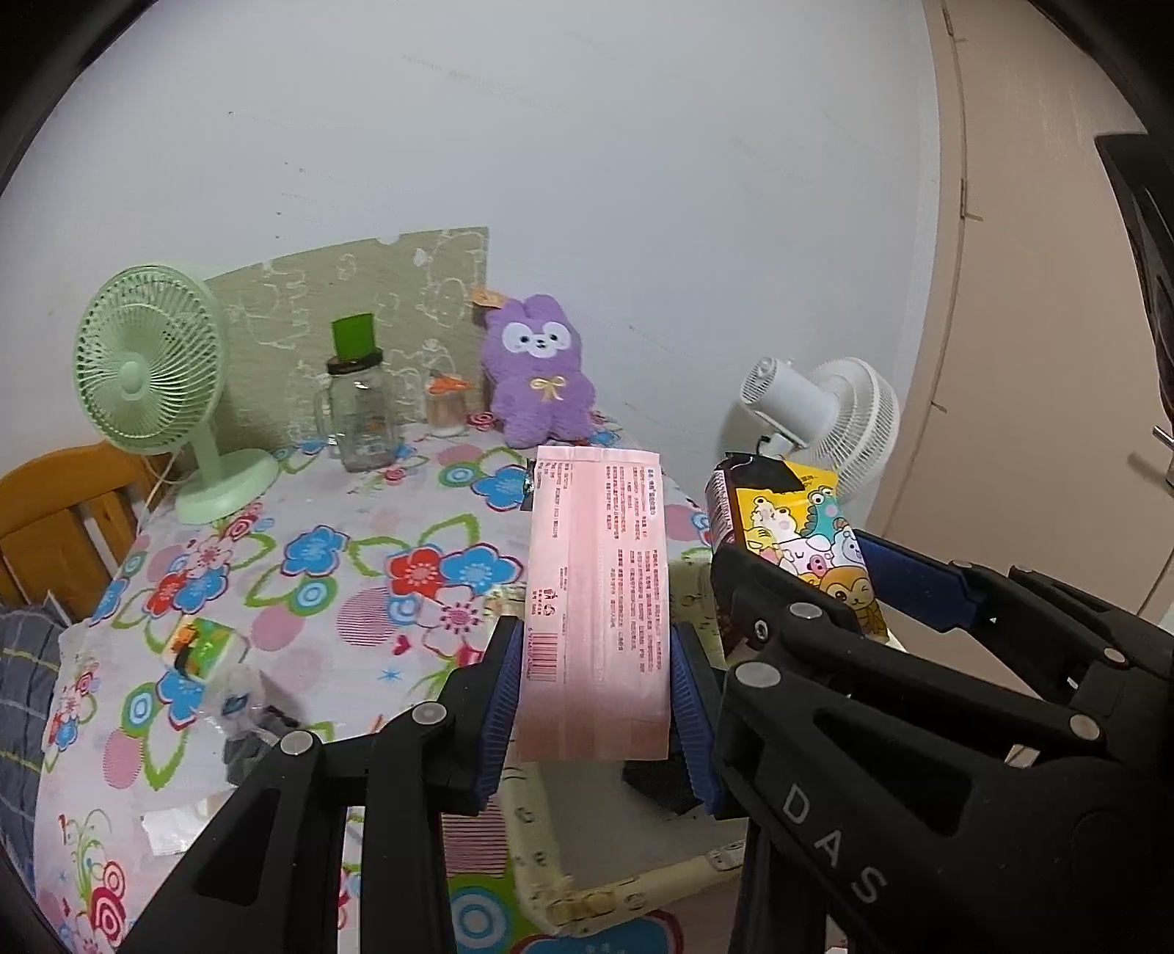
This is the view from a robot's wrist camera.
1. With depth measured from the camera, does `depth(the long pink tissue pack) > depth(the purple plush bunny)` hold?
no
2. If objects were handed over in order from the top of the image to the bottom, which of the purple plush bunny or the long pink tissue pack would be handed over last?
the long pink tissue pack
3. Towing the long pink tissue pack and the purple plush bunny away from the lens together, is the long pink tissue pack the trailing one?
yes
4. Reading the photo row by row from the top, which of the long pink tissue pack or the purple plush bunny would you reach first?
the purple plush bunny
